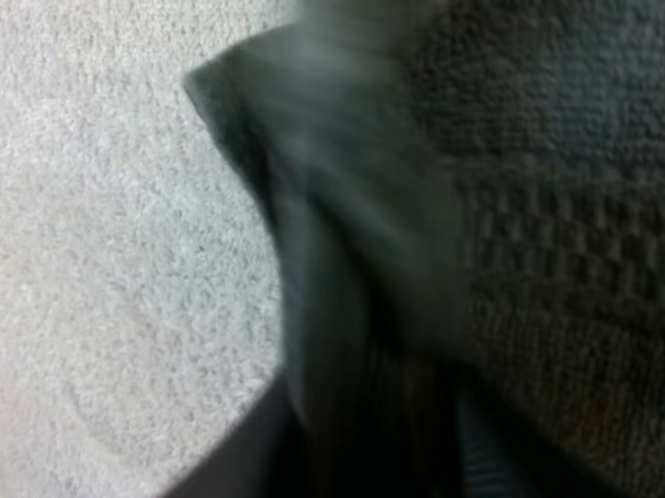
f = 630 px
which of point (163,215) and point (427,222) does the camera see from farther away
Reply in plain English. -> Point (163,215) is the farther one.
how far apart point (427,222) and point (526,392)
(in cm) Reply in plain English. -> 4.0 centimeters
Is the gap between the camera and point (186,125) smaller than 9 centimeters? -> no
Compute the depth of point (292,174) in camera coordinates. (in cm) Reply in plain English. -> It's roughly 13.5 centimeters from the lens.
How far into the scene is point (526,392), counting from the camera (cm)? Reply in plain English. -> Its depth is about 12.9 centimeters.
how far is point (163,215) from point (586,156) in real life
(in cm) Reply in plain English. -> About 13.8 centimeters apart.
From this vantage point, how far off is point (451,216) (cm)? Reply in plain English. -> Maybe 12.8 centimeters.
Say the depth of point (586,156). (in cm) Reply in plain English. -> It's 11.6 centimeters away.
